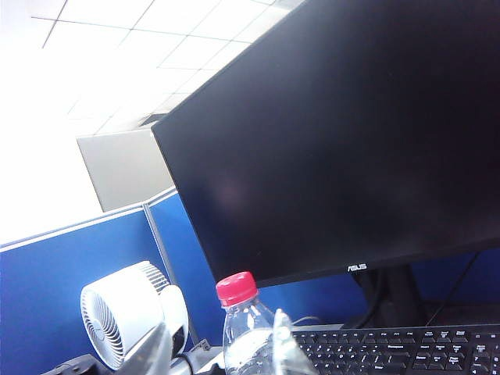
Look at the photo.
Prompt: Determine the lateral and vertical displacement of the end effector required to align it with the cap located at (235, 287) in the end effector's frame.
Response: 8 millimetres to the left; 119 millimetres down

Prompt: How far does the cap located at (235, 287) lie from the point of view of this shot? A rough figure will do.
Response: ~262 millimetres

